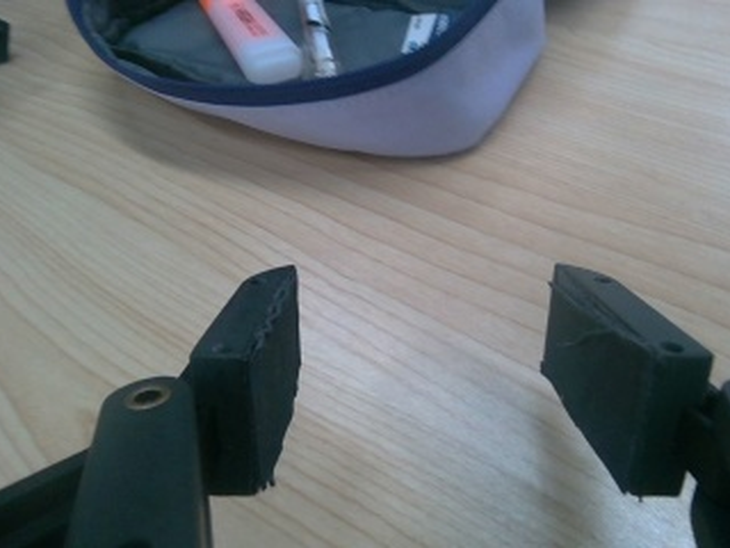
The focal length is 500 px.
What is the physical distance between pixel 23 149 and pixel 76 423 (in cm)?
16.2

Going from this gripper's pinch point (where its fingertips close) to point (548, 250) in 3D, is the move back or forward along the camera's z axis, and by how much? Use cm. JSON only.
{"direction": "forward", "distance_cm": 3.2}

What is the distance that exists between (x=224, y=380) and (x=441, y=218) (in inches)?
4.19

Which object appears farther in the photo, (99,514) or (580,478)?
(580,478)

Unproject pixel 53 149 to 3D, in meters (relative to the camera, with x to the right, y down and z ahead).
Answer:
(-0.144, -0.058, 0.233)

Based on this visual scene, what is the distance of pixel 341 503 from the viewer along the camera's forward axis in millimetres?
113

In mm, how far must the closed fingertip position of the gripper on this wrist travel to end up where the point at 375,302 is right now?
34

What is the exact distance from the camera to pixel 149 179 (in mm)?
204

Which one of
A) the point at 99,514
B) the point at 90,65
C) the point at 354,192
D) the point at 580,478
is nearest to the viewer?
the point at 99,514

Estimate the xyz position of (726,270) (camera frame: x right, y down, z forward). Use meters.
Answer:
(0.097, -0.001, 0.129)

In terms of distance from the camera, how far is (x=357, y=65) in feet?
0.70

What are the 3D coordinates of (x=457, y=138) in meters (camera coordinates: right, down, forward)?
(0.032, -0.047, 0.169)

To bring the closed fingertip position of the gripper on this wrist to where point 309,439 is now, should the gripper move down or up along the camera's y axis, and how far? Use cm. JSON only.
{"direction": "down", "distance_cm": 3.5}

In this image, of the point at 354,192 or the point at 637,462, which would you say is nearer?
the point at 637,462

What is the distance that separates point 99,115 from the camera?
0.24 metres

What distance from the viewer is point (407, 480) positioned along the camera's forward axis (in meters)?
0.11

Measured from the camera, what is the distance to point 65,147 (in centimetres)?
23.3

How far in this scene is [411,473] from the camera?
0.374ft

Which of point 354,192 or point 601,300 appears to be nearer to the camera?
point 601,300

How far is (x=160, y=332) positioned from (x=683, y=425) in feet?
0.45

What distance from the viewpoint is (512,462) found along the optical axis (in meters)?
0.11

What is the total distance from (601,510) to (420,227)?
92 millimetres

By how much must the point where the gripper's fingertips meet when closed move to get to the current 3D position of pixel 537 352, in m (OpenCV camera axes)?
(0.031, 0.014, 0.014)

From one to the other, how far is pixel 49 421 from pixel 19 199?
0.12 meters

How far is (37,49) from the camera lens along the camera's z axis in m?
0.31

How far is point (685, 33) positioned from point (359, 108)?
0.15 meters

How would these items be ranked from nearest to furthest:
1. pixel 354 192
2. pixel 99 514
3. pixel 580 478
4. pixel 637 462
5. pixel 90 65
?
pixel 99 514
pixel 637 462
pixel 580 478
pixel 354 192
pixel 90 65
